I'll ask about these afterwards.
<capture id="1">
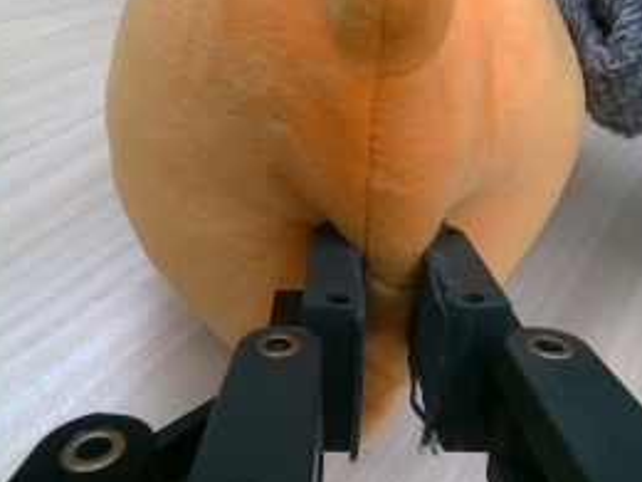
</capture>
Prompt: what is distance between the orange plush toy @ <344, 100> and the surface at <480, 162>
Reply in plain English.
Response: Between the orange plush toy @ <344, 100> and the surface at <480, 162>, the distance is 1.2 inches.

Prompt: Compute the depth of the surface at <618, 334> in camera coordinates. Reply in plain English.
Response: The surface at <618, 334> is at a depth of 7.4 inches.

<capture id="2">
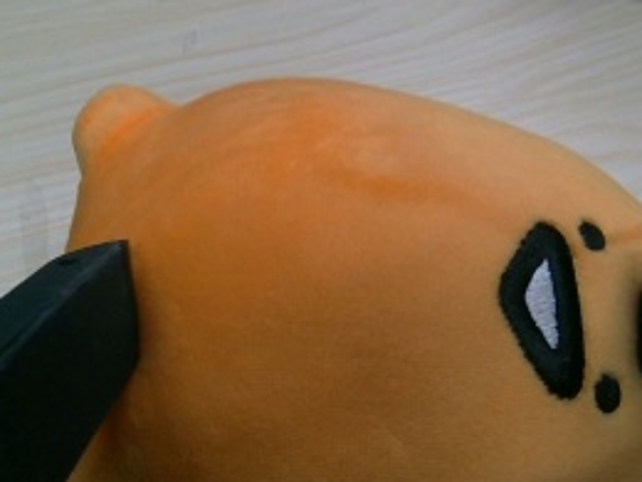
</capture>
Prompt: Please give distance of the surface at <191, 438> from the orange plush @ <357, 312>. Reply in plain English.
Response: From the surface at <191, 438> to the orange plush @ <357, 312> it is 1.3 inches.

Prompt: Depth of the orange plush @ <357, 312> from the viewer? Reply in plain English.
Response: The distance between the camera and the orange plush @ <357, 312> comes out to 3.5 inches.

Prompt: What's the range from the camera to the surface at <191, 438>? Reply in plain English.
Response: The surface at <191, 438> has a depth from the camera of 3.5 inches.

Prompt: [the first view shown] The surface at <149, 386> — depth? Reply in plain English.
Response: The image puts the surface at <149, 386> at a depth of 5.7 inches.

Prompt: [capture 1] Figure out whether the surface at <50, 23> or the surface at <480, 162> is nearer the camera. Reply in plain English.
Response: Comparing the surface at <480, 162> with the surface at <50, 23>, the nearer to the camera is the surface at <480, 162>.

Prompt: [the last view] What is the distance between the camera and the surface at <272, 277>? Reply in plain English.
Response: The camera is separated from the surface at <272, 277> by 3.6 inches.

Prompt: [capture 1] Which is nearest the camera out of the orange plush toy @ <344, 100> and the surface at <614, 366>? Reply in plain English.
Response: Of the orange plush toy @ <344, 100> and the surface at <614, 366>, the lower depth value goes to the orange plush toy @ <344, 100>.

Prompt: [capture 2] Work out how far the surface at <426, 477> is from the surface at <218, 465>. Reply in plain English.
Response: The actual distance between the surface at <426, 477> and the surface at <218, 465> is close to 1.3 inches.

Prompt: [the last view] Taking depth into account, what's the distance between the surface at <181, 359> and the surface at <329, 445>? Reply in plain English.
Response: The surface at <181, 359> and the surface at <329, 445> sit about 1.1 inches from each other.

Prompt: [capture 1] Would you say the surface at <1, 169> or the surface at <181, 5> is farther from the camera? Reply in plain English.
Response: Of the surface at <1, 169> and the surface at <181, 5>, the one farther from the camera is the surface at <1, 169>.

